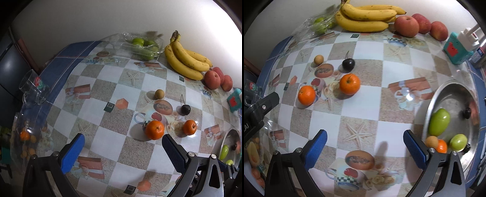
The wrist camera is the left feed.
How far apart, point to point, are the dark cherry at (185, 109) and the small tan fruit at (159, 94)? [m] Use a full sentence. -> Measured in 3D, the distance from the dark cherry at (185, 109) to the small tan fruit at (159, 94) is 0.08 m.
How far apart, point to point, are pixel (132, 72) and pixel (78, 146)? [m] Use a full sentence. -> Measured in 3D, the distance from pixel (132, 72) to pixel (78, 146) is 0.24 m.
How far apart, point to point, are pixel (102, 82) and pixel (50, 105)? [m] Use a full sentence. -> Measured in 3D, the distance from pixel (102, 82) to pixel (50, 105) is 0.19 m.
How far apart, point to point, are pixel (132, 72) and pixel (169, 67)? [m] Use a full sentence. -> Measured in 3D, the distance from pixel (132, 72) to pixel (169, 67) is 0.14 m.
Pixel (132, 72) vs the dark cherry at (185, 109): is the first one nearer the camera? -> No.
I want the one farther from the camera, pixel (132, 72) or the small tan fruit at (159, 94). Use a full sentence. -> Comparing how far pixel (132, 72) and the small tan fruit at (159, 94) are from the camera, the farther is pixel (132, 72).
